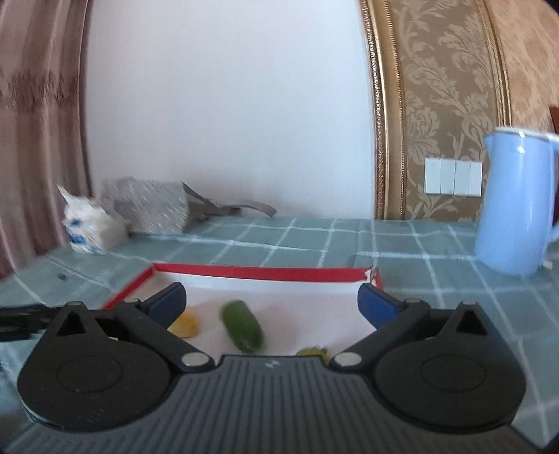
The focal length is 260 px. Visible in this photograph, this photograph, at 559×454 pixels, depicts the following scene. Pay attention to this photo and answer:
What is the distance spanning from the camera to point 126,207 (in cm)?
58.4

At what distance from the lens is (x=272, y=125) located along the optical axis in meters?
0.745

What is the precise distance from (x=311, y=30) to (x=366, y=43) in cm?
20.2

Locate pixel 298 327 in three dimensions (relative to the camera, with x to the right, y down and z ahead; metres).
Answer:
(0.030, 0.117, 0.269)

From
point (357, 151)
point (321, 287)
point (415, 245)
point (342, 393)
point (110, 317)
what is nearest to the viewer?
point (342, 393)

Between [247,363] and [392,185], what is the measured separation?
0.638m

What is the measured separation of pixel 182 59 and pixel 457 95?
2.864ft

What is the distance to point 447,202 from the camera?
56.9cm

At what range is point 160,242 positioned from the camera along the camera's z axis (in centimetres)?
54.2

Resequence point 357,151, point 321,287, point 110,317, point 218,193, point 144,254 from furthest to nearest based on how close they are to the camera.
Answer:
point 218,193 > point 357,151 > point 144,254 > point 321,287 > point 110,317

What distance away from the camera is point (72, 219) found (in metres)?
0.495

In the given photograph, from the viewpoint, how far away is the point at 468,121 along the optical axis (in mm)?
489

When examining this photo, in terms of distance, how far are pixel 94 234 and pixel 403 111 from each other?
0.771 metres

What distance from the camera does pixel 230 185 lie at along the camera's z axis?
2.773 ft

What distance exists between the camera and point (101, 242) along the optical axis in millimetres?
488

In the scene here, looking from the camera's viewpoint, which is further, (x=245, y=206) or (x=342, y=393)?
(x=245, y=206)

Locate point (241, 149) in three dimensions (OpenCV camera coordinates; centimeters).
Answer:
(-9.4, -22.5, 79.8)

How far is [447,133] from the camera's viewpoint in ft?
1.707

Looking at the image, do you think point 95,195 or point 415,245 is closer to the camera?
point 415,245

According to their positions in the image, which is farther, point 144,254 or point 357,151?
point 357,151

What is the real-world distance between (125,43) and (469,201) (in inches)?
54.79

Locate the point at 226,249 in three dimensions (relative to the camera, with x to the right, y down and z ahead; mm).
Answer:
(-84, 54, 489)

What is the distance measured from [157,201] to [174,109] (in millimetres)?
442
